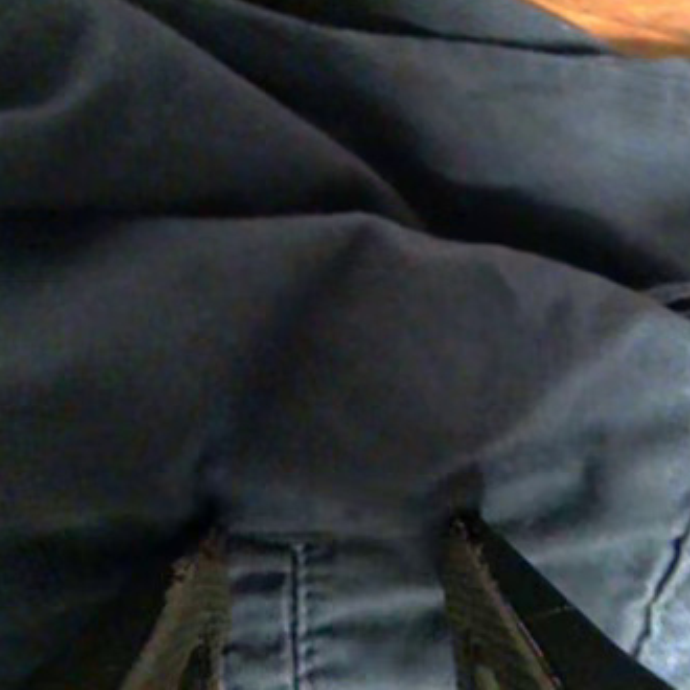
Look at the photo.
Q: Hey, is the navy garment at [180, 226] within 100 millimeters of your fingertips right now? Reply YES or NO.
A: YES
